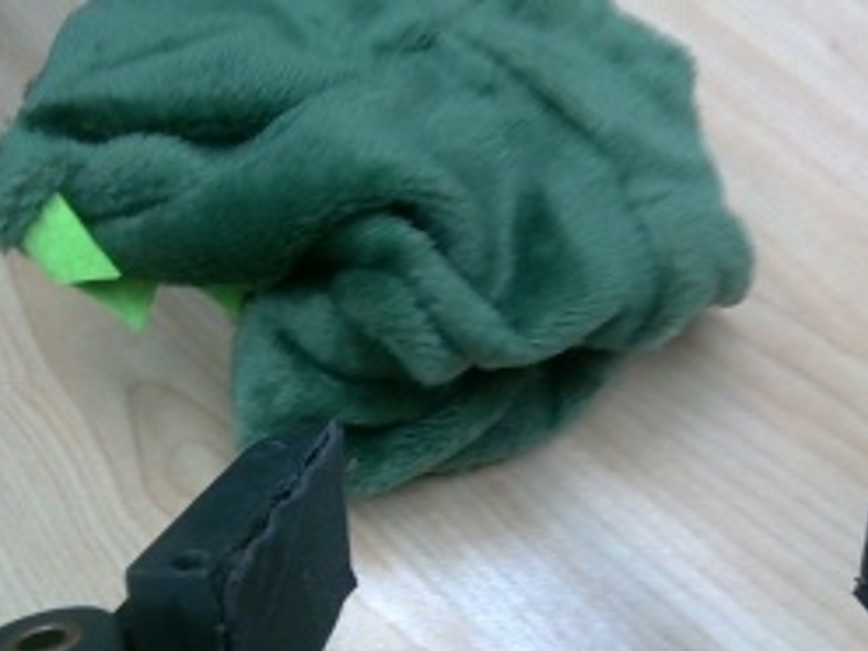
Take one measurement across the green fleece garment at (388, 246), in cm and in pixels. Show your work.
Actual size ≈ 13.5 cm
Opposite edges: (1, 246), (747, 246)
Size in the image = 747 − 1 = 746 px
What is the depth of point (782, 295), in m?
0.19
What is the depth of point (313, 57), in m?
0.14
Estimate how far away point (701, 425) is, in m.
0.17
